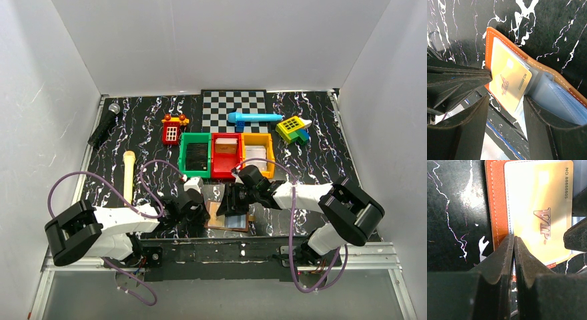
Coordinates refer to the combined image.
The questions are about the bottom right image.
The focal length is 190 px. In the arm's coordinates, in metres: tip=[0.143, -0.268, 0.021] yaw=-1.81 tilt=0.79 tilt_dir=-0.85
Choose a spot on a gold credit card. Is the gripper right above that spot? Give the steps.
Gold credit card: pixel (541, 211)
Where the gripper would land: (509, 238)
Gap right in the picture ~ 0.022 m
Gap up in the picture ~ 0.022 m
Picture right, in the arm's axes = (cos(yaw), sin(yaw)) = (cos(-1.81), sin(-1.81)) = (-0.237, -0.972)
Picture up, in the arm's axes = (-sin(yaw), cos(yaw)) = (0.972, -0.237)
Move = gap right * picture right + gap up * picture up = 0.022 * (-0.237, -0.972) + 0.022 * (0.972, -0.237) = (0.016, -0.027) m
New position = tip + move = (0.143, -0.268) + (0.016, -0.027) = (0.159, -0.295) m
Length of the move = sqrt(0.016**2 + (-0.027)**2) = 0.031 m
Lined up (within 0.02 m)? 0.031 >= 0.02, so no
